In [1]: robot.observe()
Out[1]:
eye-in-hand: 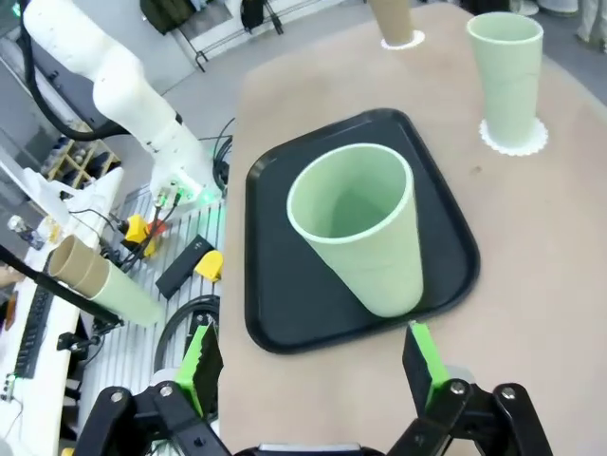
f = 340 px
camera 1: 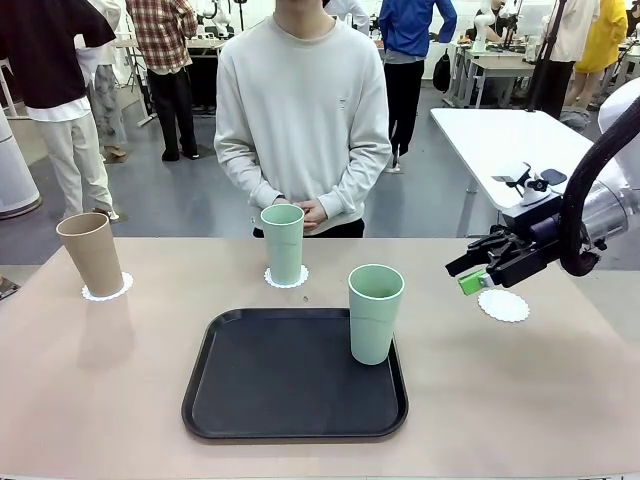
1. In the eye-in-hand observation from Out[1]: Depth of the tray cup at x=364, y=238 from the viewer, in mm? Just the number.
202
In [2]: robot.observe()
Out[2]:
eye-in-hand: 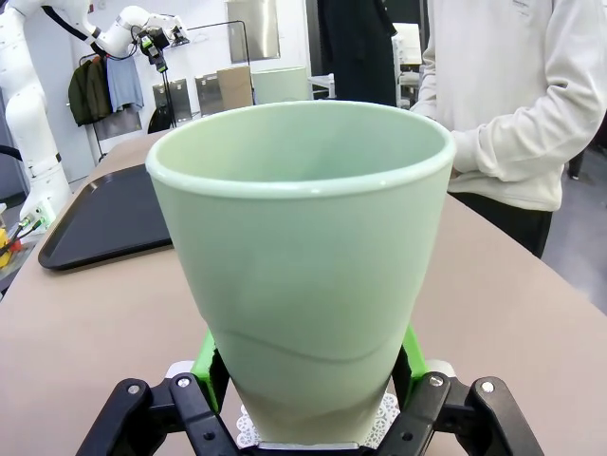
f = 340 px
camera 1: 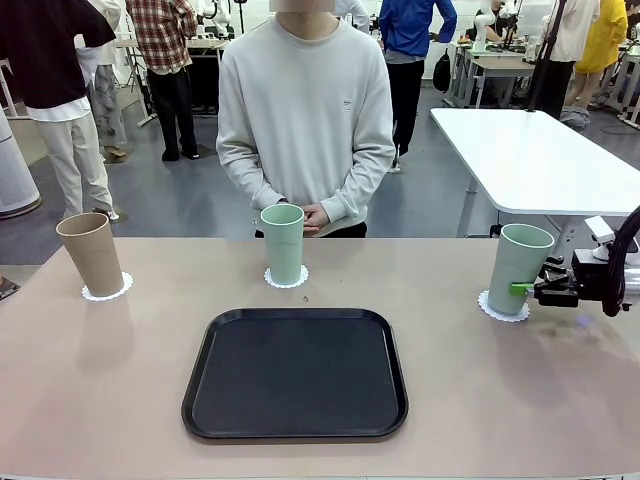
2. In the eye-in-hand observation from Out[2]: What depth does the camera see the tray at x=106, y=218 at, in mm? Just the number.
455
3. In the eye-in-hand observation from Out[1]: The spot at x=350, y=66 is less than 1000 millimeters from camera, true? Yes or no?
Yes.
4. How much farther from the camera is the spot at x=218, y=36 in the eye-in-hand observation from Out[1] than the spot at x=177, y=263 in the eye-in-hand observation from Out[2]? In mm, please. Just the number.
2993
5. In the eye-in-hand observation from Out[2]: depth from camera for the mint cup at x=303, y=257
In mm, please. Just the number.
63
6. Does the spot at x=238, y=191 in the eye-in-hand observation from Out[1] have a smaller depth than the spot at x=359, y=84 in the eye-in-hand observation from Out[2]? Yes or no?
Yes.
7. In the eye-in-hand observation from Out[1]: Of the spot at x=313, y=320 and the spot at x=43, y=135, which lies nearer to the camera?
spot at x=313, y=320
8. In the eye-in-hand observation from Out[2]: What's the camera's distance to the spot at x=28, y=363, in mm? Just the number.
221
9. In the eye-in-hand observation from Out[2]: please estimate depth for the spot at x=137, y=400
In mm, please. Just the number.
84
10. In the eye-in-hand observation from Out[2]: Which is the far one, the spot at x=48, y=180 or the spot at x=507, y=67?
spot at x=48, y=180
